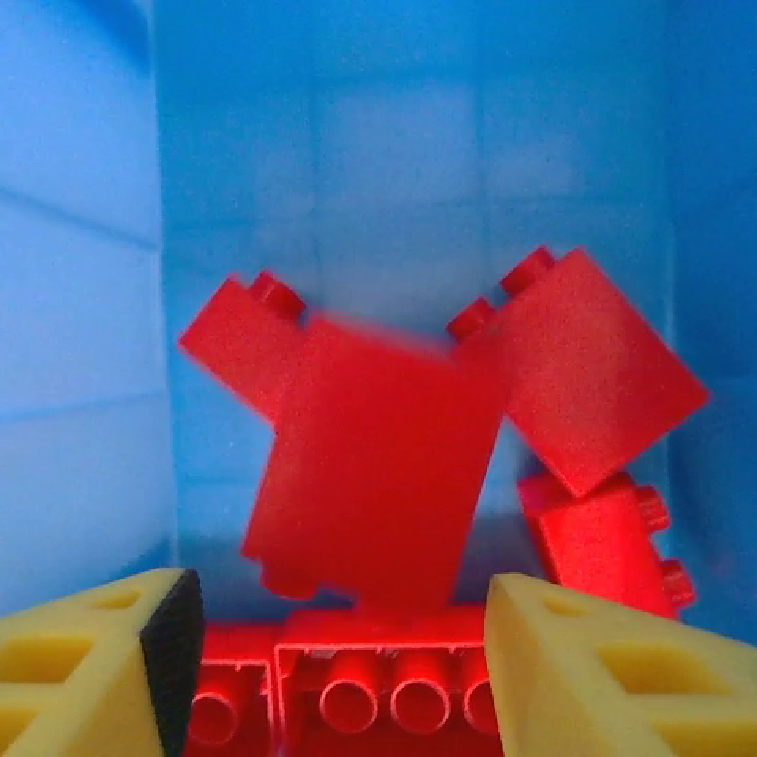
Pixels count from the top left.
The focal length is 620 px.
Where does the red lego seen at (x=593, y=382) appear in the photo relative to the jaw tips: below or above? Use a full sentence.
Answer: In the photo, the red lego seen at (x=593, y=382) is above the jaw tips.
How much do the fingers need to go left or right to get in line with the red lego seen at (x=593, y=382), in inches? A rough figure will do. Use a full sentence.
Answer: Lining my fingers up with the red lego seen at (x=593, y=382) takes a sideways move of 2 inches to the right.
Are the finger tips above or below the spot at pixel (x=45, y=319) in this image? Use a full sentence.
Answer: In the image, the finger tips are below the spot at pixel (x=45, y=319).
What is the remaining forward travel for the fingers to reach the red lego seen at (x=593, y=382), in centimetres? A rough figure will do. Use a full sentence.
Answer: The approach depth from the fingertips to the red lego seen at (x=593, y=382) is about 4 centimetres.
